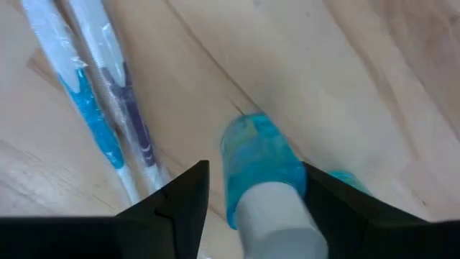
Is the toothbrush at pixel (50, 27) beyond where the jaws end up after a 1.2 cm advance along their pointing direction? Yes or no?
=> yes
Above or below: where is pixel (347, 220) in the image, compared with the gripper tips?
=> below
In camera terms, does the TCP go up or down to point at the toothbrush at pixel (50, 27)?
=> up
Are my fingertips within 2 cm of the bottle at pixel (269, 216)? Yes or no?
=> no
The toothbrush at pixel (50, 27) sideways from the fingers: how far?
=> left by 9.8 cm
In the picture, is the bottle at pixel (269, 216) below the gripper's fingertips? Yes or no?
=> yes
